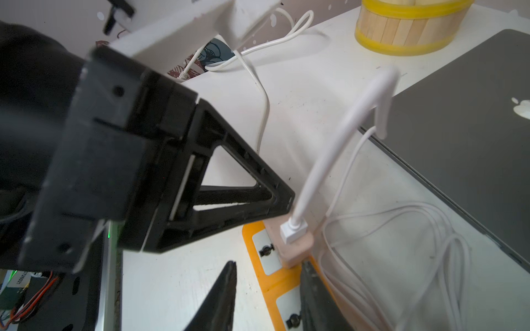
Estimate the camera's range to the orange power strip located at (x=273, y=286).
14.6 cm

